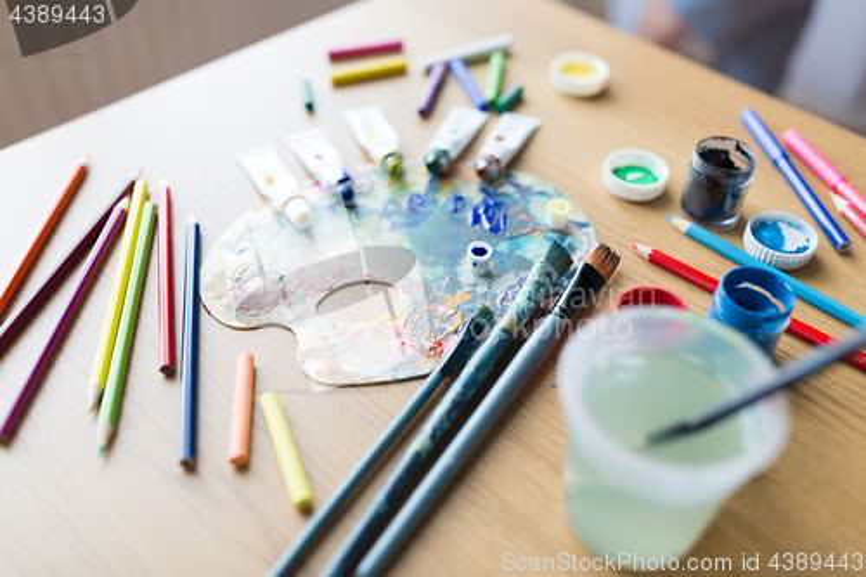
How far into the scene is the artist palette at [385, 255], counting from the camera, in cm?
51.3 cm
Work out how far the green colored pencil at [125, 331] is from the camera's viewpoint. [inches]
18.2 in
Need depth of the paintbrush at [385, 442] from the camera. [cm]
40.7 cm
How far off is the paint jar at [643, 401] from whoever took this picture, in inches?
13.5 in
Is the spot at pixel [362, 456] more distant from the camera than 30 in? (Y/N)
N
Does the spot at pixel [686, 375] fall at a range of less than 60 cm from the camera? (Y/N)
Y
